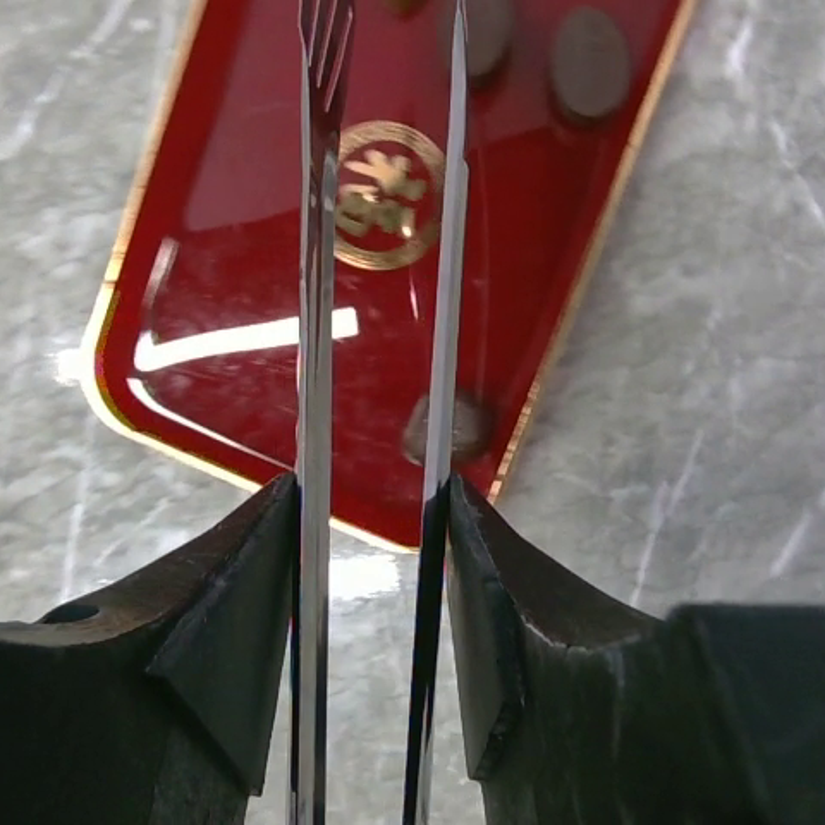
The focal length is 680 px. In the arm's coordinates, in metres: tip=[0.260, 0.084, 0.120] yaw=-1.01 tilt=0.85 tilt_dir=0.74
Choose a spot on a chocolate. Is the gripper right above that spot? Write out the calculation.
Chocolate: pixel (590, 61)
Spot straight below the gripper: (441, 443)
Offset right in the image ≈ 0.052 m
Offset up in the image ≈ 0.130 m
Image right, in the arm's axes = (cos(yaw), sin(yaw)) = (cos(-1.01), sin(-1.01)) = (0.532, -0.847)
Image up, in the arm's axes = (-sin(yaw), cos(yaw)) = (0.847, 0.532)
Move = offset right · image right + offset up · image up = 0.052 · (0.532, -0.847) + 0.130 · (0.847, 0.532) = (0.138, 0.025) m
Target = tip + move = (0.260, 0.084) + (0.138, 0.025) = (0.398, 0.109) m
Distance to move = √(0.138² + 0.025²) = 0.140 m
Lined up (within 0.02 m)? 0.140 ≥ 0.02, so no
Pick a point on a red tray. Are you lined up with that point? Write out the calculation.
Red tray: pixel (193, 334)
Spot straight below the gripper: (441, 443)
Offset right in the image ≈ -0.101 m
Offset up in the image ≈ 0.042 m
Image right, in the arm's axes = (cos(yaw), sin(yaw)) = (cos(-1.01), sin(-1.01)) = (0.532, -0.847)
Image up, in the arm's axes = (-sin(yaw), cos(yaw)) = (0.847, 0.532)
Move = offset right · image right + offset up · image up = -0.101 · (0.532, -0.847) + 0.042 · (0.847, 0.532) = (-0.018, 0.108) m
Target = tip + move = (0.260, 0.084) + (-0.018, 0.108) = (0.242, 0.192) m
Distance to move = √((-0.018)² + 0.108²) = 0.109 m
Lined up (within 0.02 m)? 0.109 ≥ 0.02, so no
